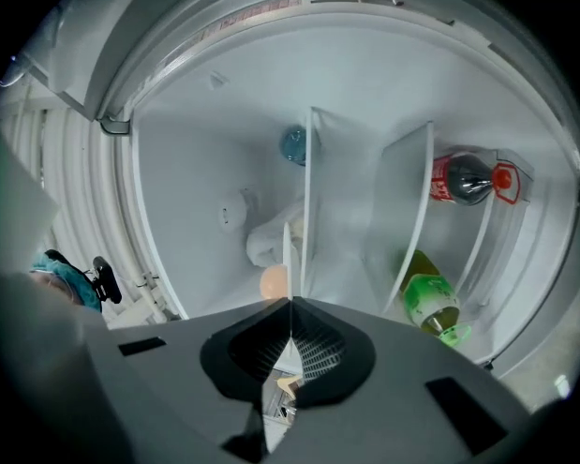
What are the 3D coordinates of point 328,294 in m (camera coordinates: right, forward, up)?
(0.106, 0.366, -0.174)

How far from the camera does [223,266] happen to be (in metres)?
0.353

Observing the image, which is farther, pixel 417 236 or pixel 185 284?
pixel 185 284

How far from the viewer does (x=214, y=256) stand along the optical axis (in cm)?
32.0

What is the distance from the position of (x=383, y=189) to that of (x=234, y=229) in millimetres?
467

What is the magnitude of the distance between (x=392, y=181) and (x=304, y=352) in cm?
44.0

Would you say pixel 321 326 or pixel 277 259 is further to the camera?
pixel 277 259

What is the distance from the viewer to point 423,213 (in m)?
0.194

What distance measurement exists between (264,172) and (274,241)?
0.262 metres

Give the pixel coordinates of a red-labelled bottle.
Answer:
(468, 180)

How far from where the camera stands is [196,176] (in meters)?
0.242

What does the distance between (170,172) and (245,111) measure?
16.5cm

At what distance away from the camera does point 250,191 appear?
437mm

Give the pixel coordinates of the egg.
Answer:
[271, 282]

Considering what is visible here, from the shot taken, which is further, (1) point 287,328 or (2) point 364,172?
(2) point 364,172

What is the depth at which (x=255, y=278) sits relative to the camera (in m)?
0.426

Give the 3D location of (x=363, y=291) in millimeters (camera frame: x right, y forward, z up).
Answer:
(215, 372, -177)

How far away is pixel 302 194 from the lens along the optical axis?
0.506 metres

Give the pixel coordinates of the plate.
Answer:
(288, 246)

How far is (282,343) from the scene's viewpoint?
93 millimetres
